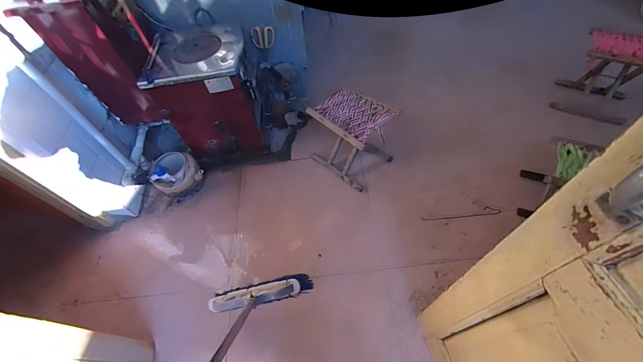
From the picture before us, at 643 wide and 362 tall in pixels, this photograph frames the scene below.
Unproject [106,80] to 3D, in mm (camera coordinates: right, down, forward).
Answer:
(-949, -445, 1288)

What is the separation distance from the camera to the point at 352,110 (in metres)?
1.263

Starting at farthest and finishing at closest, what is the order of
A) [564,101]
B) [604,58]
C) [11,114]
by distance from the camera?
[564,101]
[604,58]
[11,114]

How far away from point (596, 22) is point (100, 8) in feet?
7.122

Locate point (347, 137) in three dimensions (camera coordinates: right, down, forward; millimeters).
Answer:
(103, -172, 1161)

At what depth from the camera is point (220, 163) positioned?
1.529 m

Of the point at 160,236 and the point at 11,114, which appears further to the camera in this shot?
the point at 160,236

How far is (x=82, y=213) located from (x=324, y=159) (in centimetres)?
114.9

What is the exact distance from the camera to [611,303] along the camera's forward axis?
12.11 inches

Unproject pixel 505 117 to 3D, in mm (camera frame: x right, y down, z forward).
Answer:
(1179, -406, 1866)

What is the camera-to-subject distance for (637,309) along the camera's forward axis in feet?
0.937

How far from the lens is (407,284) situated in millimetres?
1131

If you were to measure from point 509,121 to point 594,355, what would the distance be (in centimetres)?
185.0

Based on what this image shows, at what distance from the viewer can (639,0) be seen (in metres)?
1.267

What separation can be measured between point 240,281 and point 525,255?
113.9 cm

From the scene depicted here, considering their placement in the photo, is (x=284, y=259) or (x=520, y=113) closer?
(x=284, y=259)

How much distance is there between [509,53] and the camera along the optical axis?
1.693 meters

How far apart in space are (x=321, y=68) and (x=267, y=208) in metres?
0.876

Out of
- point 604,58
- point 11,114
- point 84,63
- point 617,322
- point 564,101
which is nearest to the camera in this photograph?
point 617,322

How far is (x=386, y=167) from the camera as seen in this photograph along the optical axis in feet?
4.860

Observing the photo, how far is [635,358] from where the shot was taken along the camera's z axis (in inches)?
11.68

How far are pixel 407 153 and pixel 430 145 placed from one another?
127 millimetres

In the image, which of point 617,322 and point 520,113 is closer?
point 617,322
